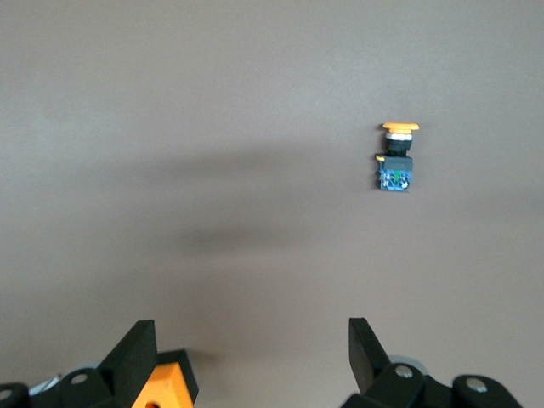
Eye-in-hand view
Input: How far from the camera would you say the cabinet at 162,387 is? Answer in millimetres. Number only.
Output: 422
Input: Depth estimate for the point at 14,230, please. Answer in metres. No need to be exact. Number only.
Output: 0.45
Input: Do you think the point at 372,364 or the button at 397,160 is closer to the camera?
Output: point at 372,364
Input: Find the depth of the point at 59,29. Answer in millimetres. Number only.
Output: 388
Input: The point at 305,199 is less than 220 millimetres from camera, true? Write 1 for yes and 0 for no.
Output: 0
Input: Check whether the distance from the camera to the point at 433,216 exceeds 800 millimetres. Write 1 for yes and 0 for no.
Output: 0
